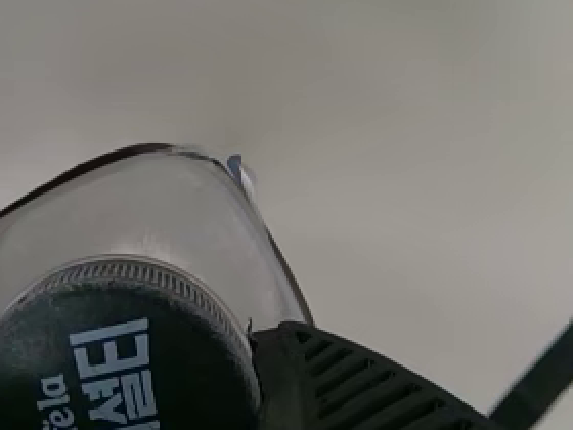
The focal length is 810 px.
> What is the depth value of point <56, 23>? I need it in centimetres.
34 centimetres
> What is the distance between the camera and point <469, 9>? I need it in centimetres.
39 centimetres
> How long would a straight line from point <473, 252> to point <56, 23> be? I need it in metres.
0.21 metres
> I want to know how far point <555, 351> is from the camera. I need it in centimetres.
36 centimetres
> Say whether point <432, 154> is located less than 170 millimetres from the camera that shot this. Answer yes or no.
No
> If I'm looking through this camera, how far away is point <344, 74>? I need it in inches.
15 inches
